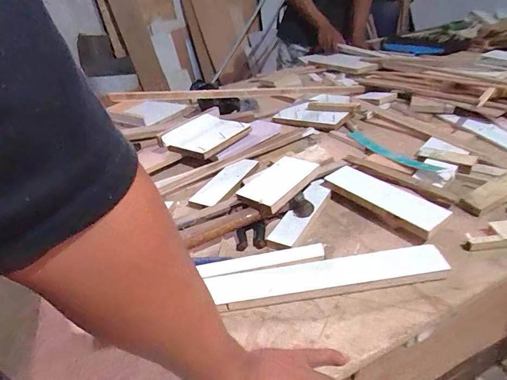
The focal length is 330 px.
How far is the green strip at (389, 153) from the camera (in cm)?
73.9
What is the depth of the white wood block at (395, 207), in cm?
59.3
